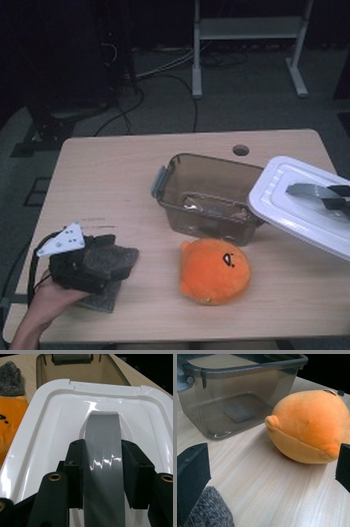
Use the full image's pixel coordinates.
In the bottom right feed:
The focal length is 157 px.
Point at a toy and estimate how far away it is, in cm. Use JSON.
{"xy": [309, 427], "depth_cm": 20.7}
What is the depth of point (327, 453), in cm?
20.3
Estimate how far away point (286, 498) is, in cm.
21.8
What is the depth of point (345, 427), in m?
0.22
